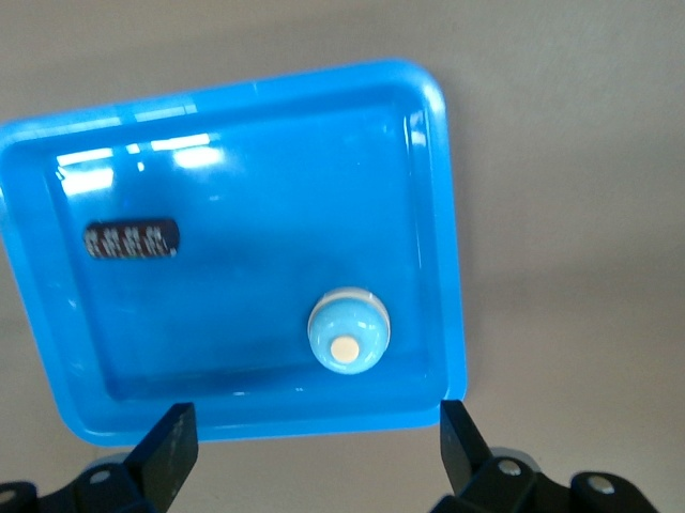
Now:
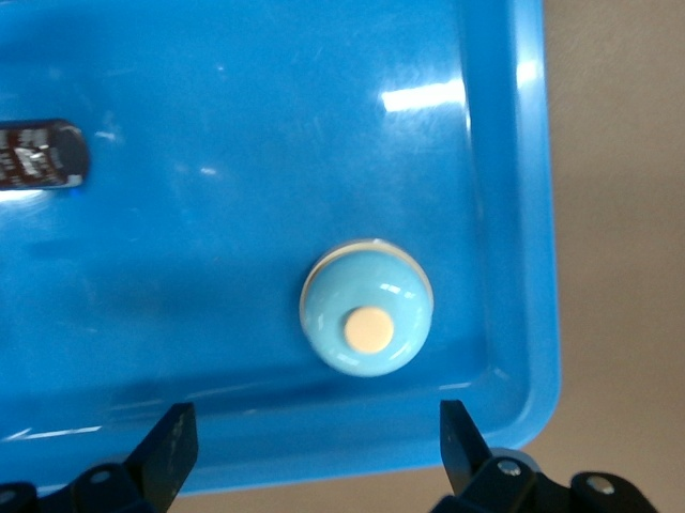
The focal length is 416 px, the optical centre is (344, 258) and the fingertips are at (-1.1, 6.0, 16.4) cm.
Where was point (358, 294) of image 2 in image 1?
[340, 327]
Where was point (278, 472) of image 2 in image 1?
[293, 428]
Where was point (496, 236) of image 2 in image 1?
[429, 292]
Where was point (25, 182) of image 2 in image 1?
[145, 255]
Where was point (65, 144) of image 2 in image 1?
[169, 234]
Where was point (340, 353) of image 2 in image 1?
[329, 360]
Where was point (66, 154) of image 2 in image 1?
[169, 240]
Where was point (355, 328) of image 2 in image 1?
[337, 348]
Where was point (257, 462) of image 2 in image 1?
[279, 421]
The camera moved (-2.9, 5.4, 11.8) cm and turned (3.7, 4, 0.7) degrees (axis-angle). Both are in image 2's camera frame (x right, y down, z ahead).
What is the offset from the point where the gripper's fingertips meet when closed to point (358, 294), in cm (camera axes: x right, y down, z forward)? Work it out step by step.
Match in image 1: (340, 327)
Lens distortion: small
With the camera's turn undone = (340, 327) rotated by (-3.7, -4, -0.7) degrees = (312, 355)
Disparity in y = 355 − 294 = 61 px
Pixels from centre = 355 − 258 = 97 px
Depth = (focal length × move down − pixels from centre × move ahead) ÷ disparity = (416 × 5.4 − 97 × 11.8) ÷ 61 = (2246.4 − 1144.6) ÷ 61 = 1101.8 ÷ 61 = 18.1 cm
Right of the camera = (x − centre x) × depth ÷ focal length = (358 − 344) × 18.1 ÷ 416 = 0.6 cm
Down from the camera = (y − centre y) × depth ÷ focal length = (294 − 258) × 18.1 ÷ 416 = 1.6 cm
Offset = (right, down, depth) − fingertips = (0.6, 1.6, 18.1) − (-1.1, 6.0, 16.4) = (1.7, -4.4, 1.7) cm
Between the fingers? no
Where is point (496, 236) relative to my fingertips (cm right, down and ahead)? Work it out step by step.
Match in image 1: (429, 292)
Lens distortion: small
With the camera's turn undone = (429, 292) rotated by (-3.7, -4, -0.7) degrees = (400, 318)
Disparity in x = 400 − 496 = -96 px
Pixels from centre = 400 − 344 = 56 px
Depth = (focal length × move right − pixels from centre × move ahead) ÷ disparity = (416 × (-2.9) − 56 × 11.8) ÷ (-96) = (-1206.4 − 660.8) ÷ (-96) = -1867.2 ÷ (-96) = 19.4 cm
Right of the camera = (x − centre x) × depth ÷ focal length = (496 − 344) × 19.4 ÷ 416 = 7.1 cm
Down from the camera = (y − centre y) × depth ÷ focal length = (236 − 258) × 19.4 ÷ 416 = -1.0 cm
Offset = (right, down, depth) − fingertips = (7.1, -1.0, 19.4) − (-1.1, 6.0, 16.4) = (8.2, -7.0, 3.0) cm
Between the fingers? no
